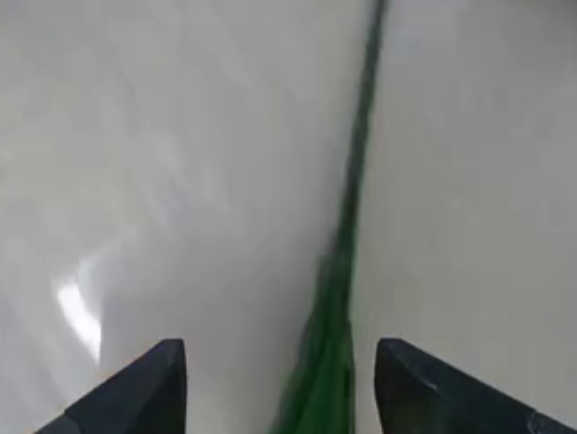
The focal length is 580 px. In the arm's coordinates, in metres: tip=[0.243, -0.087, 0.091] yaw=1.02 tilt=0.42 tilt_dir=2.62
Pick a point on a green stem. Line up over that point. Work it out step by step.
Green stem: at (339, 300)
Where the gripper would land: (261, 339)
Offset right in the picture ≈ 0.028 m
Offset up in the picture ≈ 0.014 m
Picture right, in the arm's axes = (cos(yaw), sin(yaw)) = (cos(1.02), sin(1.02)) = (0.523, 0.852)
Picture up, in the arm's axes = (-sin(yaw), cos(yaw)) = (-0.852, 0.523)
Move = offset right · picture right + offset up · picture up = 0.028 · (0.523, 0.852) + 0.014 · (-0.852, 0.523) = (0.003, 0.031) m
Goal = tip + move = (0.243, -0.087) + (0.003, 0.031) = (0.246, -0.056) m
Length of the move = √(0.003² + 0.031²) = 0.031 m
Lined up before the move (within 0.02 m)? 0.031 ≥ 0.02, so no
